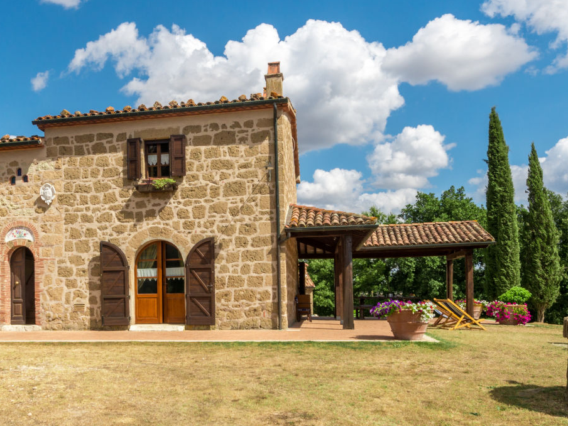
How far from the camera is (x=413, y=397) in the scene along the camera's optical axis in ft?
19.3

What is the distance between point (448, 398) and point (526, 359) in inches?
145

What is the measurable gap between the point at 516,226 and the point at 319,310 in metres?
9.72

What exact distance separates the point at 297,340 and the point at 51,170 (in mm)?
8127

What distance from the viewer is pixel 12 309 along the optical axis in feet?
44.8

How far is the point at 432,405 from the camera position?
5.55 meters

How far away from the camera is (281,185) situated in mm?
13467

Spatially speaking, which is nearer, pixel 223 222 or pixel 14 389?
pixel 14 389

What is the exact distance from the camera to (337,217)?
43.8 ft

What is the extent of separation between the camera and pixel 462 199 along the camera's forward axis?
37057 millimetres

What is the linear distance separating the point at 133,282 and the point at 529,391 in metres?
9.80

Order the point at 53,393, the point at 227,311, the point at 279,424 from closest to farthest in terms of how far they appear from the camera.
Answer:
the point at 279,424, the point at 53,393, the point at 227,311

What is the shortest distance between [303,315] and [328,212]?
5460 mm

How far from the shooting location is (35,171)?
551 inches

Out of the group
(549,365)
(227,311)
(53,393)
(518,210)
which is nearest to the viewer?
(53,393)

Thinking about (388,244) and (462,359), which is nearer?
(462,359)

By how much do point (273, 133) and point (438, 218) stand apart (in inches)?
982

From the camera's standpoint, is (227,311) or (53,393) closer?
(53,393)

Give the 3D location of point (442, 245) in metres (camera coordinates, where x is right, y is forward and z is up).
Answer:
(4.80, 16.91, -1.15)

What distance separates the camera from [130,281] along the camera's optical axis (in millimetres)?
13201

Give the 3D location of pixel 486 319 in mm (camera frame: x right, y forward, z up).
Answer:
(6998, 18815, -3855)

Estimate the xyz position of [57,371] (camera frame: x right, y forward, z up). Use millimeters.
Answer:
(-3216, 6964, -2230)

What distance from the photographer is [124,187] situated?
13637 millimetres
